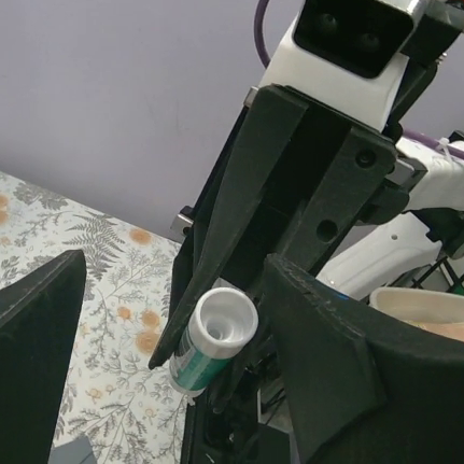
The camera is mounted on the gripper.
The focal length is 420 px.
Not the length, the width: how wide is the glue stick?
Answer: 1.8 cm
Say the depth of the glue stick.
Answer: 13.9 cm
